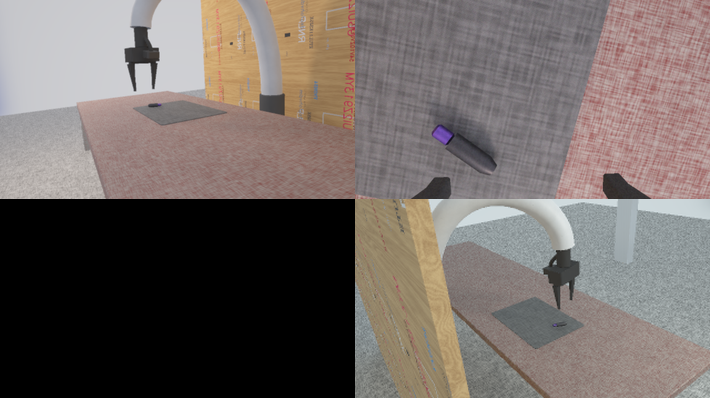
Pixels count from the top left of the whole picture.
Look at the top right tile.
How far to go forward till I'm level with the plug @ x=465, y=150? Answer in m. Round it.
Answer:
Looks like 0.06 m.
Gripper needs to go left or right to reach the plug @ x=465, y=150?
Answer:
Looks like left.
